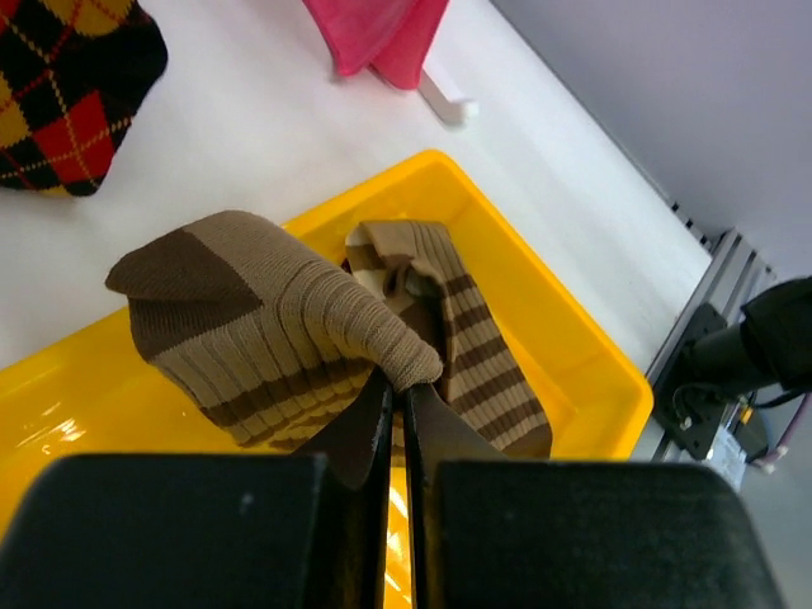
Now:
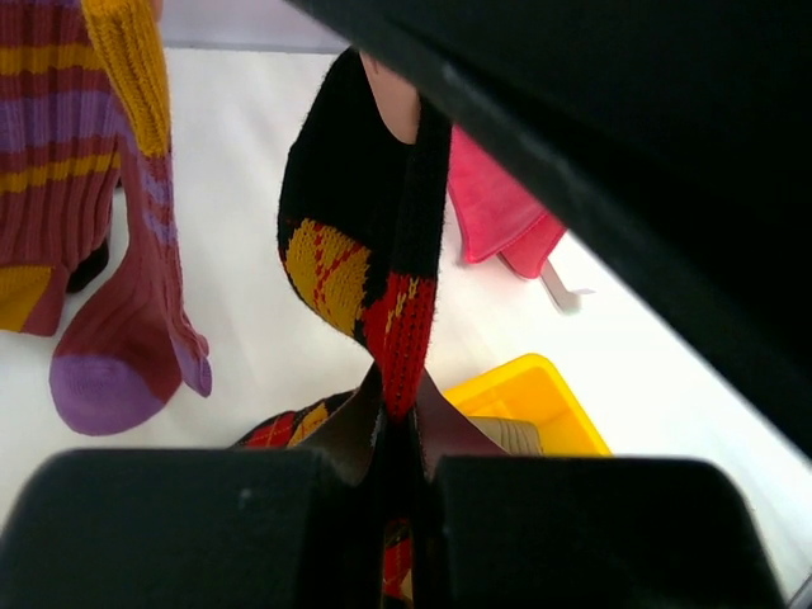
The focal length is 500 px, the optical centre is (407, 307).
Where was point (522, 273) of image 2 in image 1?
[398, 85]
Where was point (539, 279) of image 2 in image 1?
[417, 91]
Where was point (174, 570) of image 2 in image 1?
on the gripper
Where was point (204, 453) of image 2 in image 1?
on the gripper
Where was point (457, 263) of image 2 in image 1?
[330, 80]
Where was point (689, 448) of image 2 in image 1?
[576, 238]
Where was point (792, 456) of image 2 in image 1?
[654, 235]
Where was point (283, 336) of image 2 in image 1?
[145, 168]
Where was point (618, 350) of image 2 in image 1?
[503, 158]
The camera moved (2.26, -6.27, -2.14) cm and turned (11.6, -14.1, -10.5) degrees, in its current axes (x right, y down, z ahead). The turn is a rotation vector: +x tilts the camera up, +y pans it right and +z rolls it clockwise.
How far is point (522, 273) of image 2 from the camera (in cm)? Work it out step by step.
Same point in image 1: (398, 85)
Lens distortion: small
With the camera's turn undone = (398, 85) rotated by (-11.6, 14.1, 10.5) degrees = (550, 205)
Shift in y = 205 - 273 = -68 px
Pixels from centre = 205 - 307 = -102 px
Depth = (focal length × move down - pixels from centre × move ahead) / shift = (500 × (-6.27) - (-102) × (-2.14)) / (-68) = (-3135 - 218.28) / (-68) = -3353.28 / (-68) = 49.3 cm
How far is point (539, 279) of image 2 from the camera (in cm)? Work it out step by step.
Same point in image 1: (417, 91)
Lens distortion: small
With the camera's turn undone = (417, 91) rotated by (-11.6, 14.1, 10.5) degrees = (568, 213)
Shift in y = 213 - 279 = -66 px
Pixels from centre = 213 - 307 = -94 px
Depth = (focal length × move down - pixels from centre × move ahead) / shift = (500 × (-6.27) - (-94) × (-2.14)) / (-66) = (-3135 - 201.16) / (-66) = -3336.16 / (-66) = 50.5 cm
